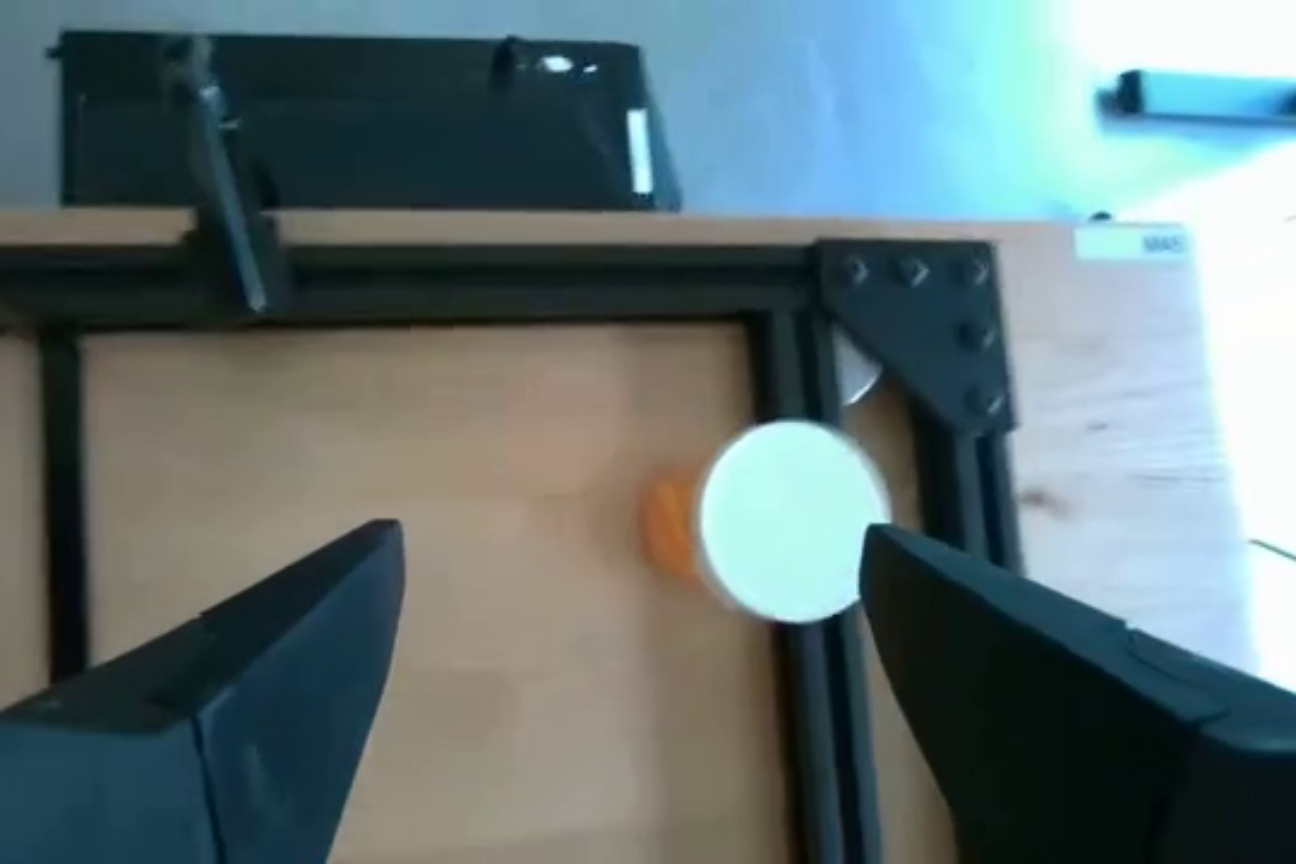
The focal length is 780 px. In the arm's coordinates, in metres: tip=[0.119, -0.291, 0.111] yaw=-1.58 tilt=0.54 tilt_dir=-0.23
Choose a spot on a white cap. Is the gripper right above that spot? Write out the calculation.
White cap: at (795, 493)
Going straight down, the gripper lands at: (539, 559)
Gap right in the image ≈ 0.051 m
Gap up in the image ≈ 0.014 m
Image right, in the arm's axes = (cos(yaw), sin(yaw)) = (cos(-1.58), sin(-1.58)) = (-0.009, -1.000)
Image up, in the arm's axes = (-sin(yaw), cos(yaw)) = (1.000, -0.009)
Move = gap right × image right + gap up × image up = 0.051 × (-0.009, -1.000) + 0.014 × (1.000, -0.009) = (0.014, -0.051) m
New position = tip + move = (0.119, -0.291) + (0.014, -0.051) = (0.133, -0.342) m
Length of the move = √(0.014² + (-0.051)²) = 0.053 m
Lined up (within 0.02 m)? 0.053 ≥ 0.02, so no
